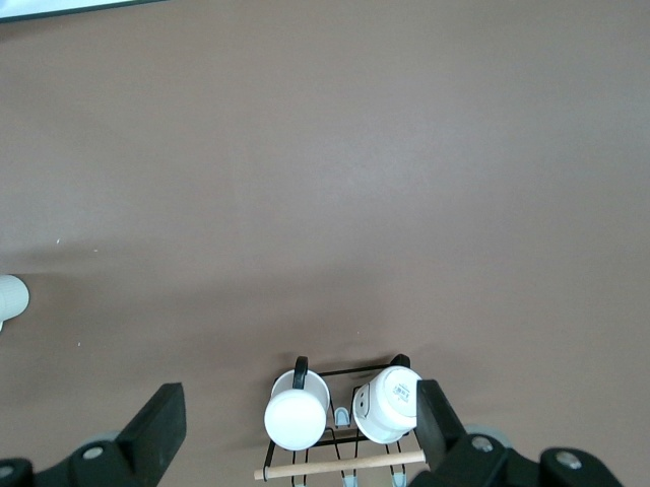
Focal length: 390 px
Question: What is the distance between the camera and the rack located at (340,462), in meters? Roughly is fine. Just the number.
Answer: 0.54

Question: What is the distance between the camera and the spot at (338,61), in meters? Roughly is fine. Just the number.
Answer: 0.65

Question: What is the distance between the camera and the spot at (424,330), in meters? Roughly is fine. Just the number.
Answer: 0.69

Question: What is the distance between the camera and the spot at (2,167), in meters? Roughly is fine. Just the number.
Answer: 0.67

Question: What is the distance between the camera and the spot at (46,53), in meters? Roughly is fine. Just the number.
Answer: 0.65

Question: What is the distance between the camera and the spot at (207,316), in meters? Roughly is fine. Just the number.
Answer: 0.69

